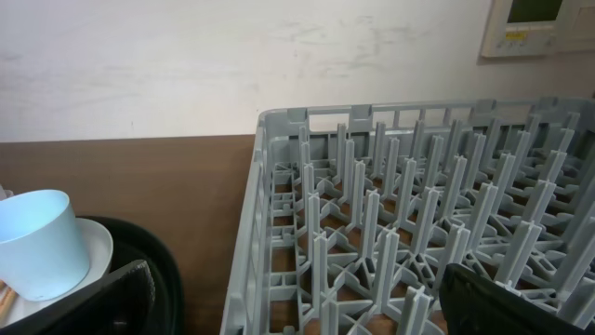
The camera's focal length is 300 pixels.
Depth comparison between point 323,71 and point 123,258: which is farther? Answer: point 323,71
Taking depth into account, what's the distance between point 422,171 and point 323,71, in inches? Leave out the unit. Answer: 10.4
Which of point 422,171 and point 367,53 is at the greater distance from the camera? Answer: point 367,53
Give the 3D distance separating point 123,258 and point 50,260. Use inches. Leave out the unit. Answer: 2.9
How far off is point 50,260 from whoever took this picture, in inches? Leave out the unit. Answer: 10.2
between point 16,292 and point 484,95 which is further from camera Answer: point 484,95
